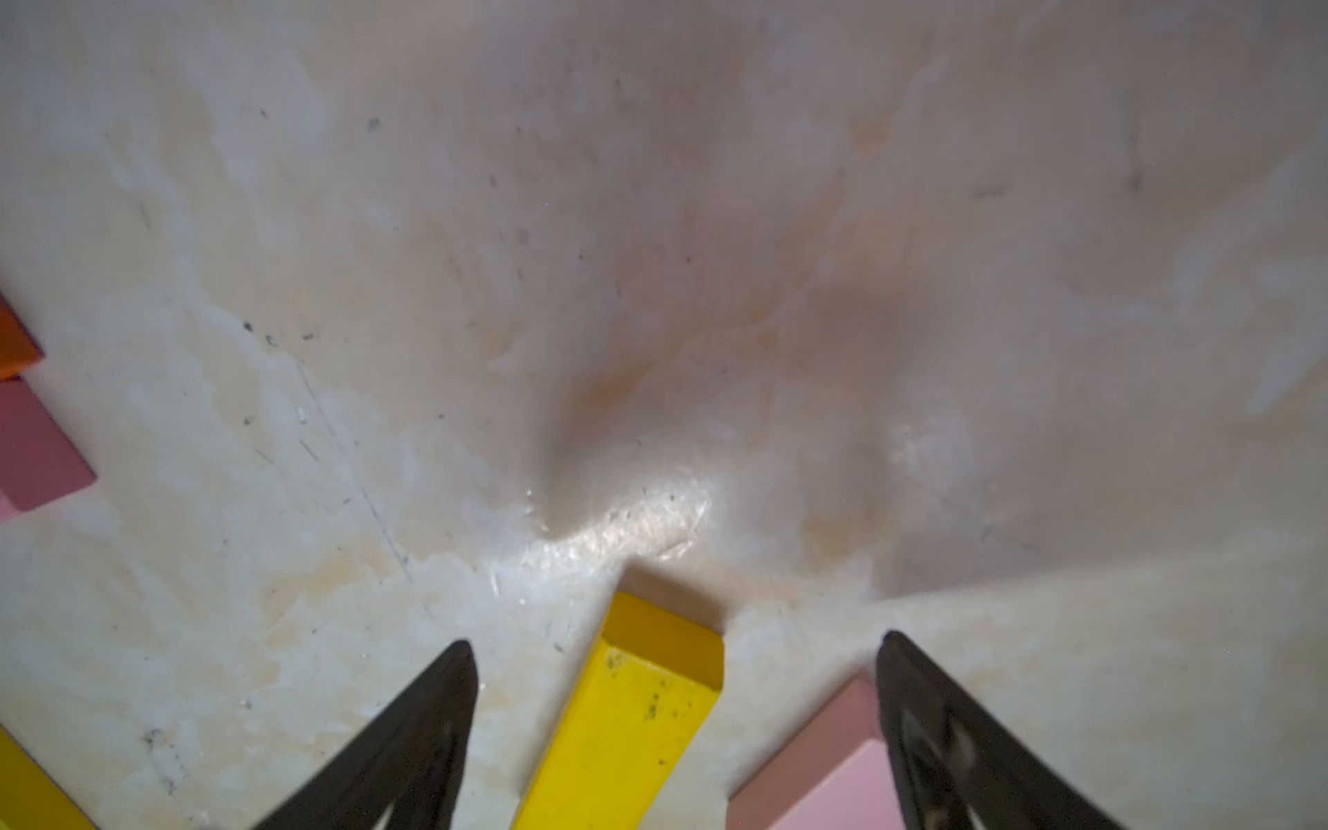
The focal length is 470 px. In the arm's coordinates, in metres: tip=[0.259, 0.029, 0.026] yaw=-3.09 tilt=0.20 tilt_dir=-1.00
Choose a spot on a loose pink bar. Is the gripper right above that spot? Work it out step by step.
Loose pink bar: at (826, 761)
Where the gripper would land: (672, 642)
Error right in the image ≈ 0.036 m
Error up in the image ≈ -0.027 m
Image right, in the arm's axes = (cos(yaw), sin(yaw)) = (cos(-3.09), sin(-3.09)) = (-0.999, -0.052)
Image up, in the arm's axes = (-sin(yaw), cos(yaw)) = (0.052, -0.999)
Move = error right × image right + error up × image up = 0.036 × (-0.999, -0.052) + (-0.027) × (0.052, -0.999) = (-0.037, 0.025) m
Goal = tip + move = (0.259, 0.029) + (-0.037, 0.025) = (0.222, 0.054) m
Distance to move = √((-0.037)² + 0.025²) = 0.045 m
Lined up (within 0.02 m)? 0.045 ≥ 0.02, so no
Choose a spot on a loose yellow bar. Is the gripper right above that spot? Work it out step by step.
Loose yellow bar: at (632, 725)
Where the gripper would land: (672, 642)
Error right in the image ≈ -0.009 m
Error up in the image ≈ -0.021 m
Image right, in the arm's axes = (cos(yaw), sin(yaw)) = (cos(-3.09), sin(-3.09)) = (-0.999, -0.052)
Image up, in the arm's axes = (-sin(yaw), cos(yaw)) = (0.052, -0.999)
Move = error right × image right + error up × image up = -0.009 × (-0.999, -0.052) + (-0.021) × (0.052, -0.999) = (0.008, 0.021) m
Goal = tip + move = (0.259, 0.029) + (0.008, 0.021) = (0.267, 0.050) m
Distance to move = √(0.008² + 0.021²) = 0.022 m
Lined up (within 0.02 m)? 0.022 ≥ 0.02, so no
